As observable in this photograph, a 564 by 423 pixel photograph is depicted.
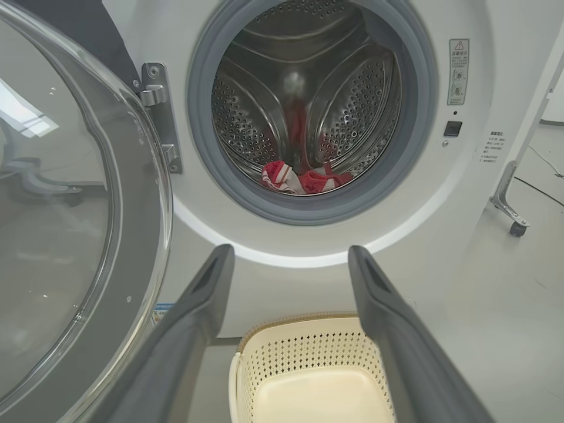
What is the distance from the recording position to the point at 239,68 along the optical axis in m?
0.636

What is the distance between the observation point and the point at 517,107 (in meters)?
0.341

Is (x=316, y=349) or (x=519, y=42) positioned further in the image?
(x=316, y=349)

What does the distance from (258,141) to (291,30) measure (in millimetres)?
269

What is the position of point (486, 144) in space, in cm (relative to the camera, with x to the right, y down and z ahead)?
(27.7, -9.0, 36.8)

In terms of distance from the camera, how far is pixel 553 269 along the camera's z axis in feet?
2.658

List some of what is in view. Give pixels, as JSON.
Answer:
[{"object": "open door", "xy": [26, 234]}, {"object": "clothes", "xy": [302, 178]}]

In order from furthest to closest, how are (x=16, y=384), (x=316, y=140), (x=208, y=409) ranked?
(x=316, y=140) → (x=208, y=409) → (x=16, y=384)

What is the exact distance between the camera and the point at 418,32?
11.99 inches

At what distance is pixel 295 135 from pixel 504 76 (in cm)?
47.2

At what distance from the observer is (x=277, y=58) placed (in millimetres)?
613

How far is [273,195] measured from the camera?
1.486 feet

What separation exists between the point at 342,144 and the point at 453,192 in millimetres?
338

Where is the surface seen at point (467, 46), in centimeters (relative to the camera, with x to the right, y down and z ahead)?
(21.8, -19.4, 31.6)

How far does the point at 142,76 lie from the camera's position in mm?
321

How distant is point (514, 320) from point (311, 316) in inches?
21.95

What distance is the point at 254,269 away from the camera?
475 mm

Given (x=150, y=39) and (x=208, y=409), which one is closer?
(x=150, y=39)
